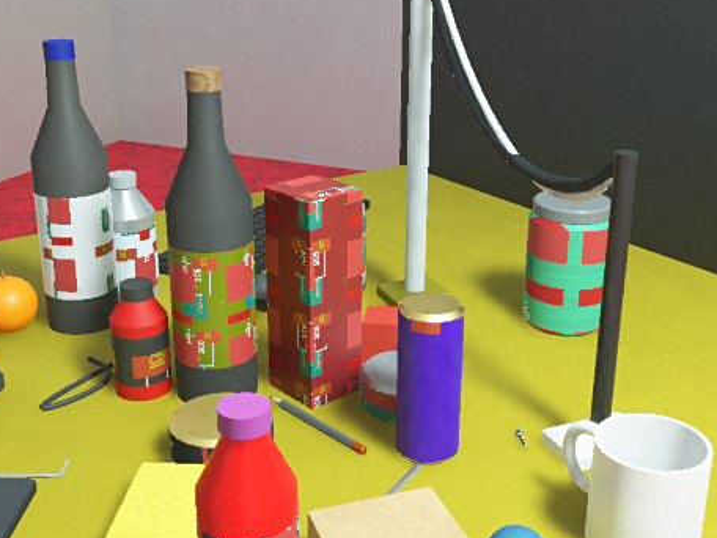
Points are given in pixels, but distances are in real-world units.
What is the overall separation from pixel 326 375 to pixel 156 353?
0.511ft

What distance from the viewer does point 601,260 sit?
100.5 cm

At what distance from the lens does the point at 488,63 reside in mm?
1454

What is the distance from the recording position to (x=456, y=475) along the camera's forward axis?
2.592 ft

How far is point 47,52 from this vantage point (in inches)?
37.41

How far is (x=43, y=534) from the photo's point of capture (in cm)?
71.8

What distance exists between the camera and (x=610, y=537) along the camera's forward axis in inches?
26.79

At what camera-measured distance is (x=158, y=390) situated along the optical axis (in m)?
0.90

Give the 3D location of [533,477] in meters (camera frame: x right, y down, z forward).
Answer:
(0.141, 0.167, 0.789)

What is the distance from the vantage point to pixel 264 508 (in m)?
0.54

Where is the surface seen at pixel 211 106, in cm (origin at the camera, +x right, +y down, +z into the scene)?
(-12.3, -13.6, 81.5)

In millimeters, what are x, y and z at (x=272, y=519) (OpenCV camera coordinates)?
(-47, 139, 546)

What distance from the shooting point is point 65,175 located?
970 millimetres
